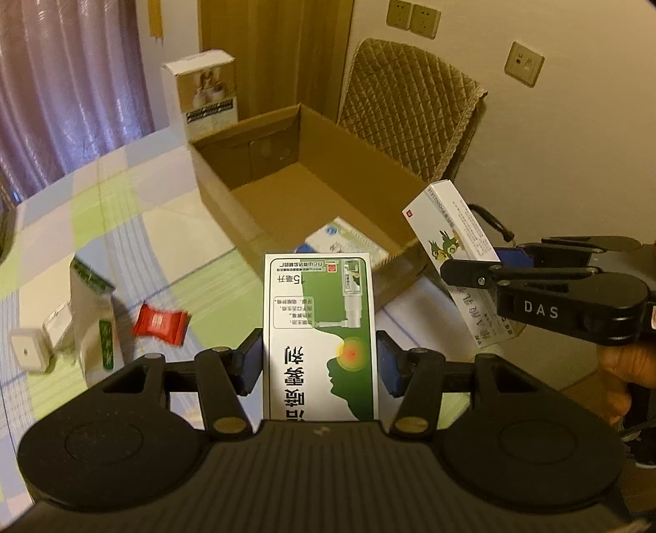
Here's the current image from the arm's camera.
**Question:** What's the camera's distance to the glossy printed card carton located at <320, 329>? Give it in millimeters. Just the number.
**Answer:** 145

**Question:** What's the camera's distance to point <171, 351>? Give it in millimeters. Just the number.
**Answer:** 350

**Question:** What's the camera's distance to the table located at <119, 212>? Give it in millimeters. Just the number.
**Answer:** 476

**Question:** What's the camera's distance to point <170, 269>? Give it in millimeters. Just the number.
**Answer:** 422

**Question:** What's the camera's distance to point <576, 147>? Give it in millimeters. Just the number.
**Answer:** 517

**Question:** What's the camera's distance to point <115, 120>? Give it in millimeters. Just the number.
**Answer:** 1155

